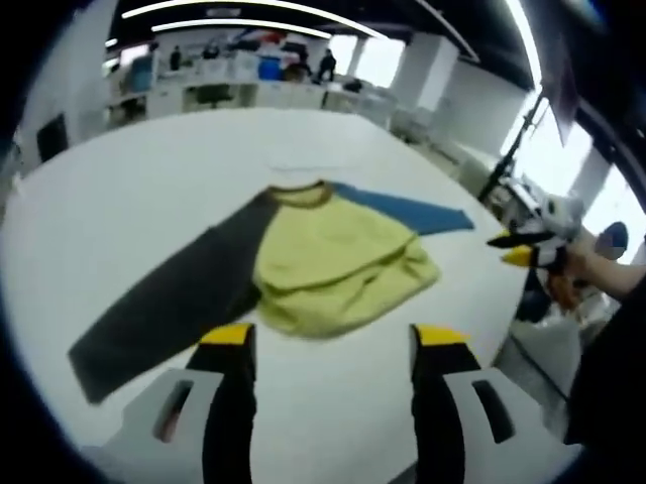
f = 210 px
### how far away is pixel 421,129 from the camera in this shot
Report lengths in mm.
Close to 3028 mm.

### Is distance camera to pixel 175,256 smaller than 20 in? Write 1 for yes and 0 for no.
1

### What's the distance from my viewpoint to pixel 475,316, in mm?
Somewhere near 314 mm.

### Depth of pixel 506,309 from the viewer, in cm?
The camera is 34.4 cm from pixel 506,309.

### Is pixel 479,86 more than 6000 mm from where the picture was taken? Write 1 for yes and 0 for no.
0

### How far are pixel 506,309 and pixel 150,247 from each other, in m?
They're about 0.690 m apart.

